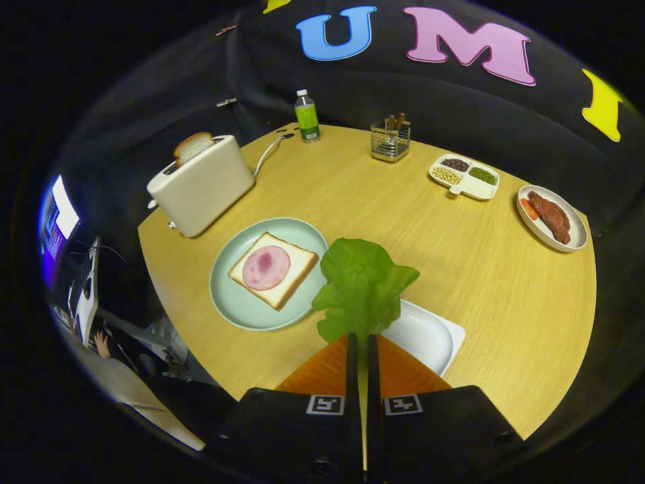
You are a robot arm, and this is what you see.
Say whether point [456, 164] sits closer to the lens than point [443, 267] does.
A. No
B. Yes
A.
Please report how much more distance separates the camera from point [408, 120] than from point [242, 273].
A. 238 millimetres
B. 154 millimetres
A.
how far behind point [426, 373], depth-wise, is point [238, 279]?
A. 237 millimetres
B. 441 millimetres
A.
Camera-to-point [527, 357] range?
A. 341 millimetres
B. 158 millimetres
B.
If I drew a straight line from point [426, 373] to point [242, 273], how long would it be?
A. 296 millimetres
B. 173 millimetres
A.
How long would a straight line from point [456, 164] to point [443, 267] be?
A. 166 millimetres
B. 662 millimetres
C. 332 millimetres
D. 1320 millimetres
C.
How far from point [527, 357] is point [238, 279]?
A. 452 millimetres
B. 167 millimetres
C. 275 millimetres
A.
